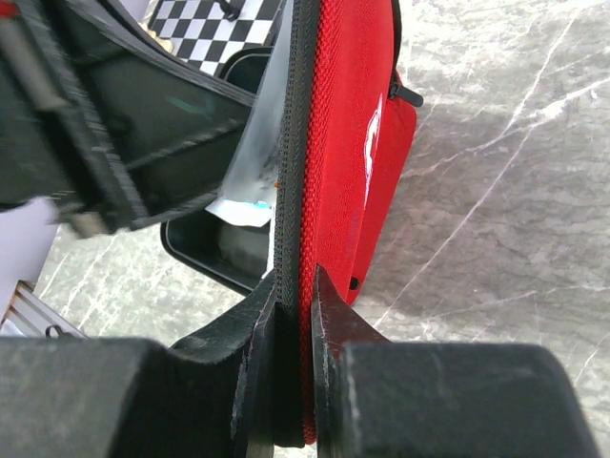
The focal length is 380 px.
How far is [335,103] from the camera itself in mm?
121

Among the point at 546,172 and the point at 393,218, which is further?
the point at 393,218

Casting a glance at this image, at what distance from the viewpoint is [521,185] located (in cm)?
33.7

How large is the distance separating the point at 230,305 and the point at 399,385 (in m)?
0.45

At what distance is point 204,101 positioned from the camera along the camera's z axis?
0.479ft

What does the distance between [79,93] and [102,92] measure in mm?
11

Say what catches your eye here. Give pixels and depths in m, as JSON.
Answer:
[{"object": "medicine kit", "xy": [348, 143], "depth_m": 0.142}]

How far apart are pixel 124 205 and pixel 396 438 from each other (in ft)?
0.46

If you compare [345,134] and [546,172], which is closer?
[345,134]

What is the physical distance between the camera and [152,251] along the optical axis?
55.2 cm

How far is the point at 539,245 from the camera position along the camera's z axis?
1.049ft

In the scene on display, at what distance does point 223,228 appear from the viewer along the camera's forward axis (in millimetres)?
468

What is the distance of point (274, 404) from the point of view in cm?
10.7

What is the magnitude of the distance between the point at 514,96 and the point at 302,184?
0.34 meters

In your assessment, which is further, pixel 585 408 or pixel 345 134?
pixel 585 408

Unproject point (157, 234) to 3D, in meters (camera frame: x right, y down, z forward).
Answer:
(-0.232, 0.010, 0.557)

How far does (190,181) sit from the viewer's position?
0.509ft

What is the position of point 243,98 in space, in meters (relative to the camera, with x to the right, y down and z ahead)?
(-0.028, -0.052, 0.150)
